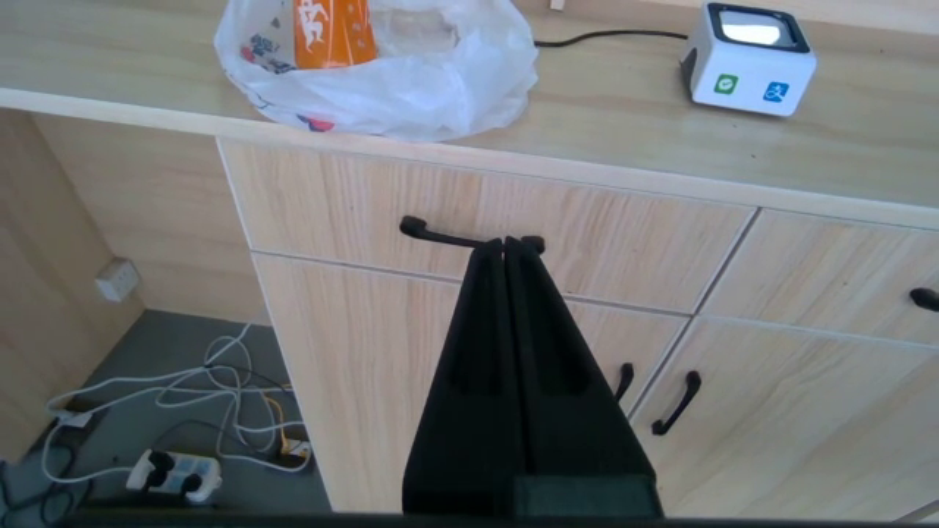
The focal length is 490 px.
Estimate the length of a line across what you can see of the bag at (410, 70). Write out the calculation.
Real size ≈ 22.5 cm
Edge pixels: (225, 70), (534, 70)
Apparent size = 534 − 225 = 309 px
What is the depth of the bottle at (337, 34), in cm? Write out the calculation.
Real size ≈ 6.1 cm
Edge pixels: (295, 34), (373, 34)
Apparent size = 373 − 295 = 78 px
Depth = focal length × real size / apparent size = 490 × 6.1 / 78 = 38.3 cm
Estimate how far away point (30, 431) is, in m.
1.134
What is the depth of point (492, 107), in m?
0.343
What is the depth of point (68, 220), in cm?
112.2
